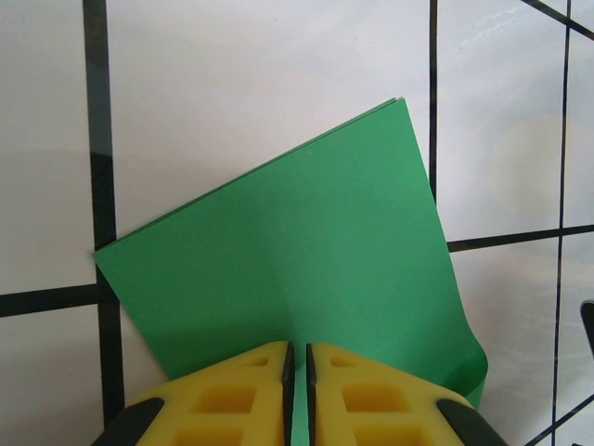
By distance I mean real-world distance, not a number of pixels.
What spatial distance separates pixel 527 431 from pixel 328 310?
14.1 centimetres

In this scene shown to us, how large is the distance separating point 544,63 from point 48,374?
0.209 meters

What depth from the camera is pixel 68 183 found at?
6.8 centimetres

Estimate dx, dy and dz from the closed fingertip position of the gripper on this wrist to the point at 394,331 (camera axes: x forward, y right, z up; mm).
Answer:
(24, 31, 0)

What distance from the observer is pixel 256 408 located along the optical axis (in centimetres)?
6.2

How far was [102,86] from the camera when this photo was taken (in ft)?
0.230

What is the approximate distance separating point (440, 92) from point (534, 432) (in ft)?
0.548

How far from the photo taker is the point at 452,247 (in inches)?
5.22

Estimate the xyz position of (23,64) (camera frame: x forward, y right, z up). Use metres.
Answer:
(0.064, -0.047, 0.028)

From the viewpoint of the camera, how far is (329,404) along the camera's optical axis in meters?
0.062

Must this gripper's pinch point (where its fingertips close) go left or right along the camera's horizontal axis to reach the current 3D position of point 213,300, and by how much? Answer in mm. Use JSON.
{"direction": "left", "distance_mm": 20}

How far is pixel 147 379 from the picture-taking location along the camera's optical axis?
7.7 centimetres

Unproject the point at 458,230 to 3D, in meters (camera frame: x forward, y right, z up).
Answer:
(0.134, 0.059, -0.002)

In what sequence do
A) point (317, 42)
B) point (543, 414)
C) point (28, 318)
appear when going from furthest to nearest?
point (543, 414), point (317, 42), point (28, 318)

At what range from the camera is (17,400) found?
65 millimetres

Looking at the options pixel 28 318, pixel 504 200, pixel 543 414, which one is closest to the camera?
pixel 28 318

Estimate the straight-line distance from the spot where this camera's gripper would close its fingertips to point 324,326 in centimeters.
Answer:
1.2

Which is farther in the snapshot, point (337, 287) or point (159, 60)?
point (337, 287)

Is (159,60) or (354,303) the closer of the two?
(159,60)

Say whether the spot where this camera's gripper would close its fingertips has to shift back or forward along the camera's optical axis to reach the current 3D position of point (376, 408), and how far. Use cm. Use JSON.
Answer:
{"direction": "back", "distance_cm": 2.1}

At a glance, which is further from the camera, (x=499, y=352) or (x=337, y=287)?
(x=499, y=352)

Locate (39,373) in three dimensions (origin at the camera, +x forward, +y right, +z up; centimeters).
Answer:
(6.7, -4.7, -2.7)

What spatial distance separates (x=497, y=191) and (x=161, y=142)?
13.0 cm

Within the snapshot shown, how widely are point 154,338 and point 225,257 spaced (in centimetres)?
2.3

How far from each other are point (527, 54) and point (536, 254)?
0.088 m

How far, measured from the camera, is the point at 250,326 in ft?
0.296

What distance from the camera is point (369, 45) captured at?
106 millimetres
